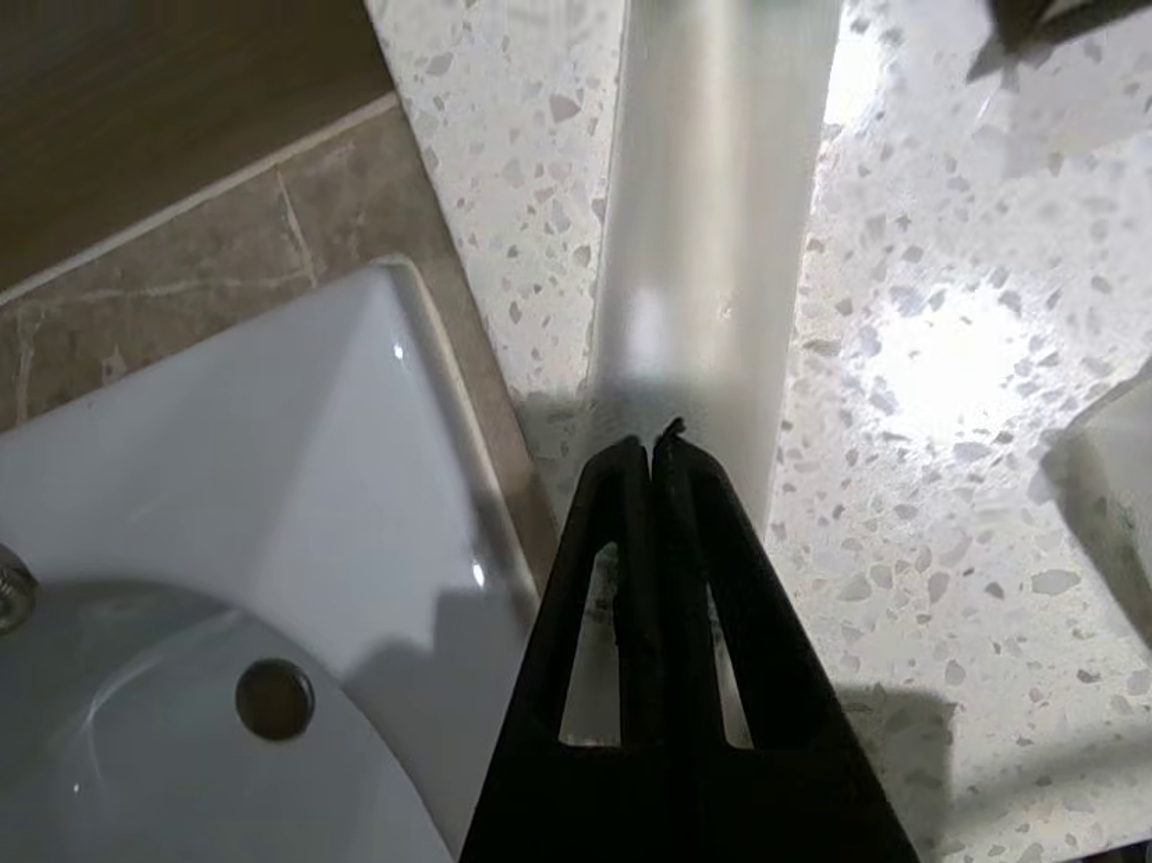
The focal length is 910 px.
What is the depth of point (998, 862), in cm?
15.6
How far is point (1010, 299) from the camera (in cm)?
14.7
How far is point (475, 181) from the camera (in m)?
0.164
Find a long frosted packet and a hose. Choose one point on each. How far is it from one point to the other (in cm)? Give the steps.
Long frosted packet: pixel (706, 209), depth ≈ 14.2 cm
Hose: pixel (14, 590), depth ≈ 48.4 cm
Difference in the image plane ≈ 33.6 cm
Depth difference = 48.4 - 14.2 = 34.2 cm
Straight-line distance = sqrt(difference in the image plane^2 + depth difference^2) = sqrt(33.6^2 + 34.2^2) = 47.9 cm
